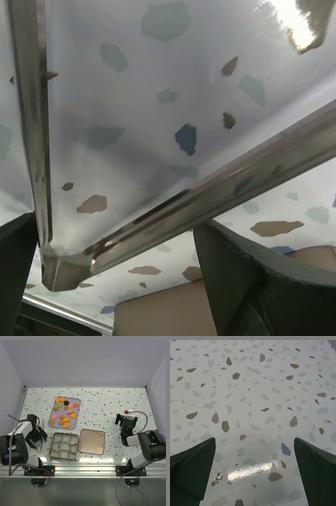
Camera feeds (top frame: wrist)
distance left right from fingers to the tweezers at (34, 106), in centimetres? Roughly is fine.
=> left: 3 cm
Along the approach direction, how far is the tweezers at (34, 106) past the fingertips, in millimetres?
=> approx. 12 mm
